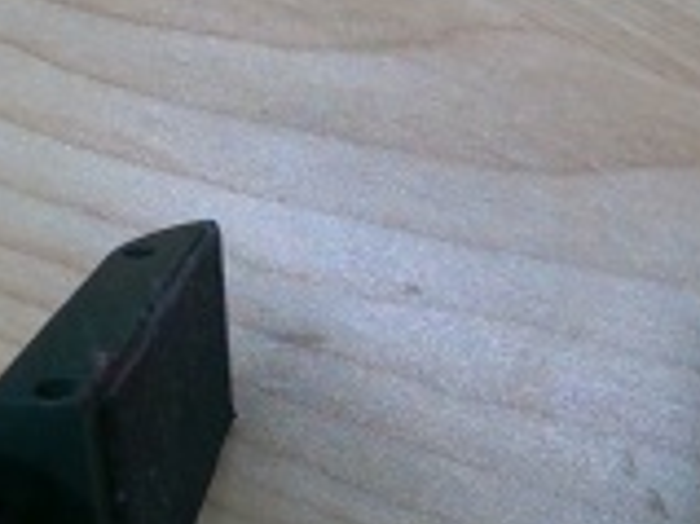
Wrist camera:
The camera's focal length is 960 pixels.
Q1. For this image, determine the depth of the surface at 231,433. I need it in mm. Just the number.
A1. 111

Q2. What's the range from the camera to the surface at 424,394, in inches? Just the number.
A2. 4.4

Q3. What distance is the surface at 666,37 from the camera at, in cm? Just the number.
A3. 13.3

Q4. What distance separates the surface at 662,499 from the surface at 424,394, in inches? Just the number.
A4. 1.1

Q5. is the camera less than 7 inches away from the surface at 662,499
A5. Yep

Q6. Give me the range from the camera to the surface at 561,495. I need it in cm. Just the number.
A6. 10.4

